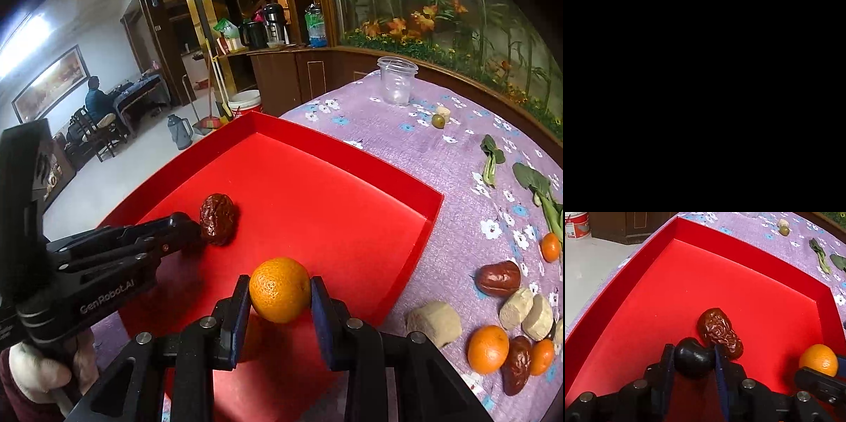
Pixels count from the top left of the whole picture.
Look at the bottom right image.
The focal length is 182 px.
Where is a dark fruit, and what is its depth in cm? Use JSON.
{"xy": [692, 360], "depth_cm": 10.9}
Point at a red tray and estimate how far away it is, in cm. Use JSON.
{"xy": [755, 292], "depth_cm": 20.3}
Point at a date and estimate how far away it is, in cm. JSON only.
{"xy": [720, 332], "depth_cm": 13.0}
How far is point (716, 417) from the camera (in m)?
0.108
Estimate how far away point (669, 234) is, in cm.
20.6
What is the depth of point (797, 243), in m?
0.365
